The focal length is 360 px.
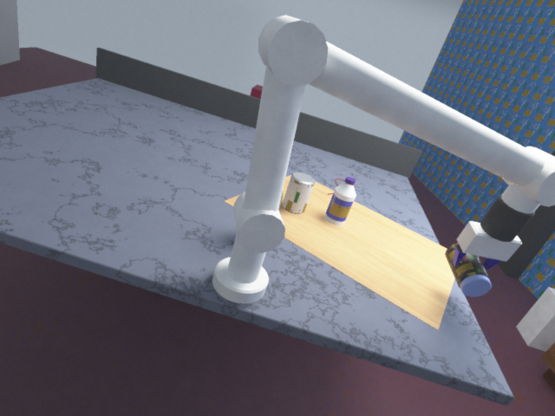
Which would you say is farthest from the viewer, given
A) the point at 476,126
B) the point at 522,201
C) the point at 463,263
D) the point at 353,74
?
the point at 463,263

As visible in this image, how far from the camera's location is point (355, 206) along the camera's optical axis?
1.282 meters

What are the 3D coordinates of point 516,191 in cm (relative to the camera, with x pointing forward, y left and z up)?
(72.4, -47.6, 3.2)

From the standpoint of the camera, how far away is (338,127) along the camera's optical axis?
1704mm

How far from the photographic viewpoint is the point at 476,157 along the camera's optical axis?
643mm

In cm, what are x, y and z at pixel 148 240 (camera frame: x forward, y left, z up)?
(80.8, 28.6, -7.2)

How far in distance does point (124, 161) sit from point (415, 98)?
2.817 feet

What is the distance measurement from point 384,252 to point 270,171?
23.04 inches

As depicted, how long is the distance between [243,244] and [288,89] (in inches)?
10.95

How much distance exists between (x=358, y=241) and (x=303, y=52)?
678 mm

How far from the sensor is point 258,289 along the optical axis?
71.7cm

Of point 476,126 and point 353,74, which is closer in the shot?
point 353,74

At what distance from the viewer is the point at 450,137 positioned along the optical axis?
0.612 metres

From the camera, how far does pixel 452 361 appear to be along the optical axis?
2.429 ft

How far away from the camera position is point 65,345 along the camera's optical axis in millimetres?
1548

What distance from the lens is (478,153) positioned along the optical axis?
0.636m

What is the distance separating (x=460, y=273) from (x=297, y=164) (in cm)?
80.7

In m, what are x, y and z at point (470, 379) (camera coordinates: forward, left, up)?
(0.713, -0.379, -0.336)

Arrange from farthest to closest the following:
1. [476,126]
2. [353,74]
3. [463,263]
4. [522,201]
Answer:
[463,263], [522,201], [476,126], [353,74]

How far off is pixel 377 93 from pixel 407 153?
4.079ft

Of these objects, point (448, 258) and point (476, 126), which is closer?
point (476, 126)

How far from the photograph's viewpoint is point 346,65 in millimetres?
535
